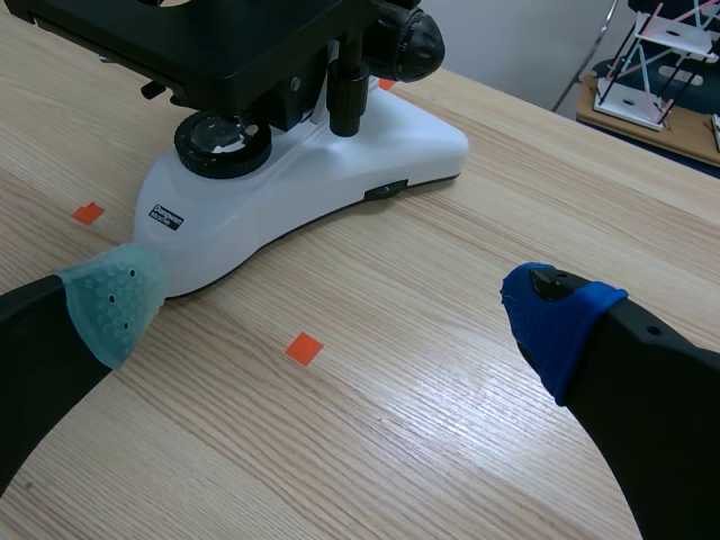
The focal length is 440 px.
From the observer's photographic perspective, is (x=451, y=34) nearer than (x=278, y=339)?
No

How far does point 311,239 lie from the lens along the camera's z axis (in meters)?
0.36

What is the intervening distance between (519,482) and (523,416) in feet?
0.14

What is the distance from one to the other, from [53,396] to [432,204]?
349 mm

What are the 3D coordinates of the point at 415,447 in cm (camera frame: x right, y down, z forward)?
(3.1, 11.5, 28.0)

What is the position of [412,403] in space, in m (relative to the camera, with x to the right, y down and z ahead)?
(0.030, 0.091, 0.296)

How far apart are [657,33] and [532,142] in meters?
0.80

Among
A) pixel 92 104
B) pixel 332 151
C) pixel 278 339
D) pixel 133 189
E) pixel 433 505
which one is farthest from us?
pixel 92 104

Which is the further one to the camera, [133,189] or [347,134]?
[133,189]

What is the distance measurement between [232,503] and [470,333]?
19.5 cm

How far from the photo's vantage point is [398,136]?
36.7 cm

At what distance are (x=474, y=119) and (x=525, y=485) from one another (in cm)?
36.3

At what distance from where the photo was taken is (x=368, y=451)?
0.905 ft

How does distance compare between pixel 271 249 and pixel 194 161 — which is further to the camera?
pixel 271 249

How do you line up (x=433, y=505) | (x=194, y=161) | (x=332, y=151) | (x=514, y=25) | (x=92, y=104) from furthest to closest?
(x=514, y=25), (x=92, y=104), (x=332, y=151), (x=194, y=161), (x=433, y=505)

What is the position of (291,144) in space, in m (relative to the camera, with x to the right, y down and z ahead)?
(-0.055, -0.090, 0.321)

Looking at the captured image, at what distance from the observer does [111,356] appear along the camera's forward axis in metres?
0.10

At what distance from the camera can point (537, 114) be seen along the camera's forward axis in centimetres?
49.8

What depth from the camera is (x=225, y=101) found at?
0.18 meters

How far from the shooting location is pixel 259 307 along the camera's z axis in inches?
12.78

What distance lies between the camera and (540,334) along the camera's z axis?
102 millimetres

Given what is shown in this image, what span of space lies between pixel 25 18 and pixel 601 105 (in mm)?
1150

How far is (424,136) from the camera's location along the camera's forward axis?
1.232 feet
